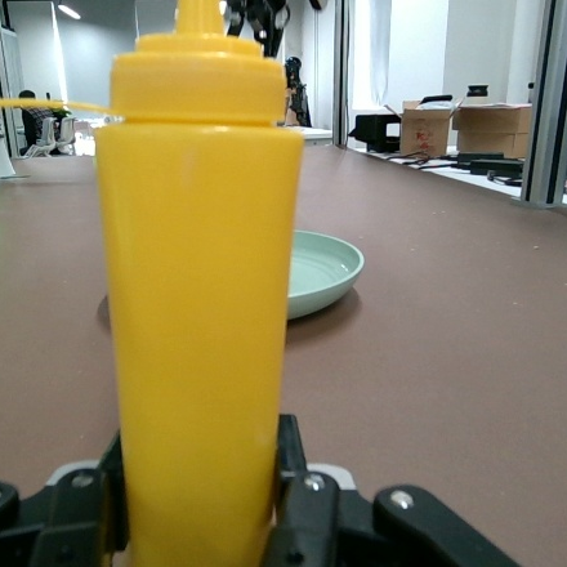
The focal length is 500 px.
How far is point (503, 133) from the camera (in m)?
1.408
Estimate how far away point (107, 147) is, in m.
0.084
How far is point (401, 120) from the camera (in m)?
1.665
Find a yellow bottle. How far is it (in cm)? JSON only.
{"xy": [199, 166], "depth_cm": 8.0}
